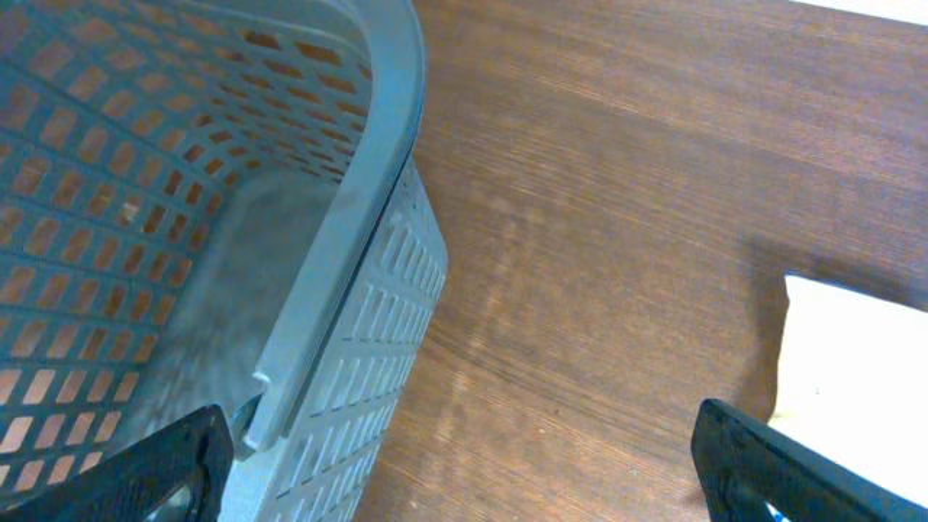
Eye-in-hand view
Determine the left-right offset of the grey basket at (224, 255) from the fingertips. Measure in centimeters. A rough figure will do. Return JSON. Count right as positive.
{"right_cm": -23}
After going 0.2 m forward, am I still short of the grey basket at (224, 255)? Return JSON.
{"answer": true}
